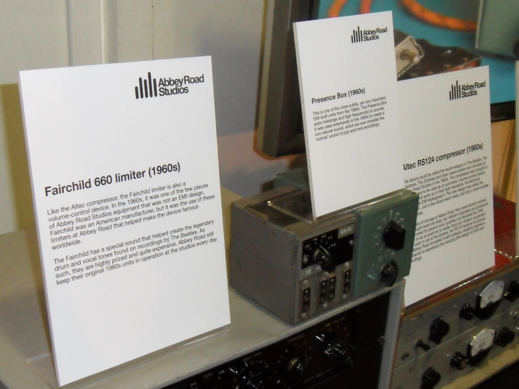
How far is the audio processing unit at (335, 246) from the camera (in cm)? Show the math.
Edge pixels: (229, 252), (413, 252)
True size ~ 22.8 cm
Apparent size = 413 - 229 = 184 px
Focal length ~ 810 px
Distance = focal length * true size / apparent size = 810 * 22.8 / 184 = 100.4 cm
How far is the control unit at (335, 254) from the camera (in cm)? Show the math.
Edge pixels: (230, 251), (413, 251)
True size ~ 22.7 cm
Apparent size = 413 - 230 = 183 px
Distance = focal length * true size / apparent size = 810 * 22.7 / 183 = 100.5 cm
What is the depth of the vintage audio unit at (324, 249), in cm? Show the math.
Edge pixels: (229, 251), (413, 251)
True size ~ 22.8 cm
Apparent size = 413 - 229 = 184 px
Distance = focal length * true size / apparent size = 810 * 22.8 / 184 = 100.4 cm
